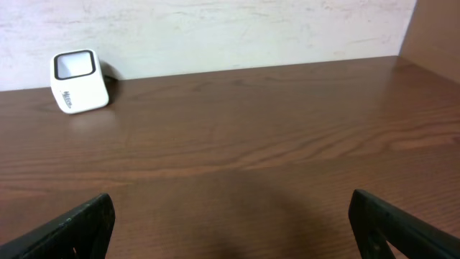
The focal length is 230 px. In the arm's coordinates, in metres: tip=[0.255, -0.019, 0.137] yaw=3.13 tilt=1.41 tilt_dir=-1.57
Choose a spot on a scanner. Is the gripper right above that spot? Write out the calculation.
Scanner: pixel (76, 81)
Where the gripper would land: below the picture
Offset right in the picture ≈ -0.284 m
Offset up in the picture ≈ 0.338 m
Picture right, in the arm's axes = (cos(yaw), sin(yaw)) = (cos(3.13), sin(3.13)) = (-1.000, 0.012)
Picture up, in the arm's axes = (-sin(yaw), cos(yaw)) = (-0.012, -1.000)
Move = offset right × picture right + offset up × picture up = -0.284 × (-1.000, 0.012) + 0.338 × (-0.012, -1.000) = (0.280, -0.341) m
Goal = tip + move = (0.255, -0.019) + (0.280, -0.341) = (0.535, -0.360) m
Distance to move = √(0.280² + (-0.341)²) = 0.441 m
Lined up (within 0.02 m)? 0.441 ≥ 0.02, so no
